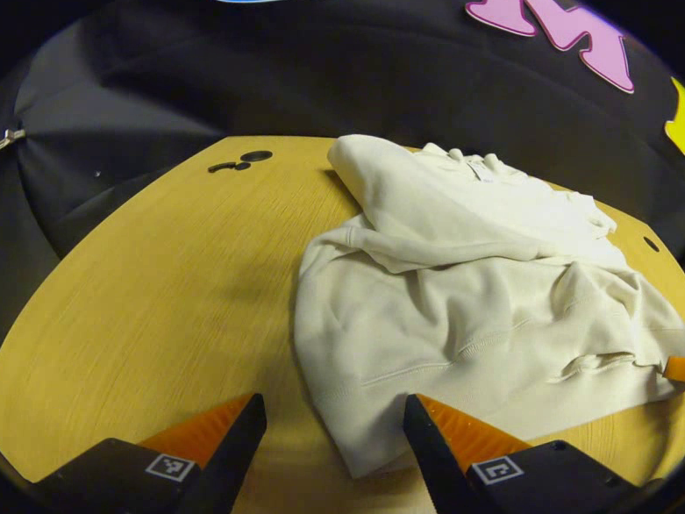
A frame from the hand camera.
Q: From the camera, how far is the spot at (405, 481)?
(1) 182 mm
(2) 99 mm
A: (2)
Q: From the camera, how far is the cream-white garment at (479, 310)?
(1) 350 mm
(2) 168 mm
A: (2)
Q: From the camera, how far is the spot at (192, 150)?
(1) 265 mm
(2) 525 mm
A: (2)
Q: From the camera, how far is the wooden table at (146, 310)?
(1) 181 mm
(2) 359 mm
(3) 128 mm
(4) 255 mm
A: (1)
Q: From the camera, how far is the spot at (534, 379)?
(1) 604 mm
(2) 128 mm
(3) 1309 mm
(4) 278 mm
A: (2)
